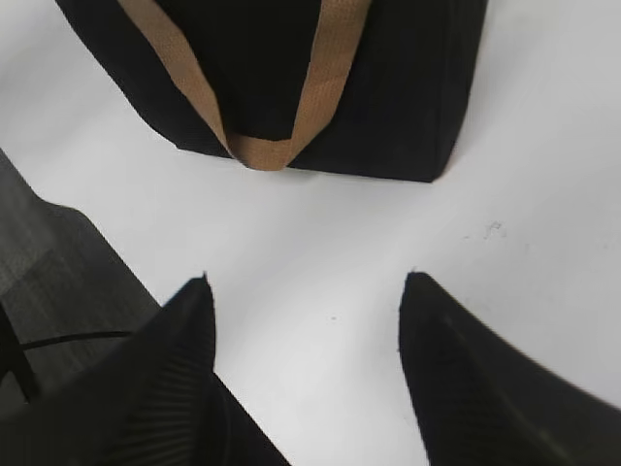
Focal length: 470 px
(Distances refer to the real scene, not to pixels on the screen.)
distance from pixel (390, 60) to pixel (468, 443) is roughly 24.1 cm
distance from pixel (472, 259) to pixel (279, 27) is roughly 21.7 cm
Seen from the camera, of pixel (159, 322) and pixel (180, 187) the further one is pixel (180, 187).
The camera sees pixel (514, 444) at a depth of 6.1 cm.
